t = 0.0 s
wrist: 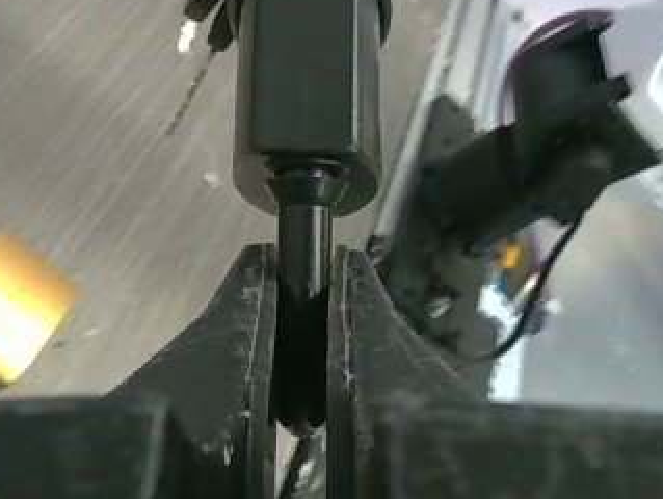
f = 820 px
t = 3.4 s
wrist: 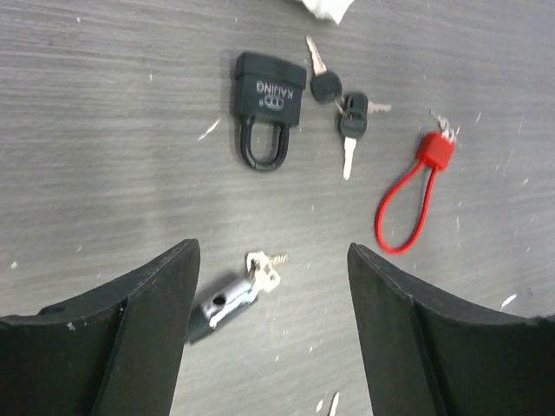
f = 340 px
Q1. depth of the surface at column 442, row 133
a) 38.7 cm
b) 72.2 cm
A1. a) 38.7 cm

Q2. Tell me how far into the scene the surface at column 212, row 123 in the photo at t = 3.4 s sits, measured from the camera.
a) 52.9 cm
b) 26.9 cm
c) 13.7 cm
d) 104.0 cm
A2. b) 26.9 cm

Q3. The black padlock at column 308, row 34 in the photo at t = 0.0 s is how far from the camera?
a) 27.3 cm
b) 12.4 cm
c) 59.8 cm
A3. b) 12.4 cm

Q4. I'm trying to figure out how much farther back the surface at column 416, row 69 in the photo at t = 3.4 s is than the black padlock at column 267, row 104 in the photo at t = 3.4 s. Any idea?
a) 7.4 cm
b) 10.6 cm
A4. b) 10.6 cm

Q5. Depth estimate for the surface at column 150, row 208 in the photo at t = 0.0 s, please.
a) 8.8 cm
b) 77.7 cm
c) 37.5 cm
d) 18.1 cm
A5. c) 37.5 cm

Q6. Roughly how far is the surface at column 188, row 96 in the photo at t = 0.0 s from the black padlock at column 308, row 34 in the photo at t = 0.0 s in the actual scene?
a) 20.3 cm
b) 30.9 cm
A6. b) 30.9 cm

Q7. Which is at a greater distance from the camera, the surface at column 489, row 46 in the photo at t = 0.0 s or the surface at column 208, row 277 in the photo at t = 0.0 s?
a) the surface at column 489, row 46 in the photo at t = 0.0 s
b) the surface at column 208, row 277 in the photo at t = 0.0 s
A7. a) the surface at column 489, row 46 in the photo at t = 0.0 s

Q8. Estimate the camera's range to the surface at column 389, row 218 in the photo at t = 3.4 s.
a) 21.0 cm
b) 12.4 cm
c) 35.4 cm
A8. c) 35.4 cm

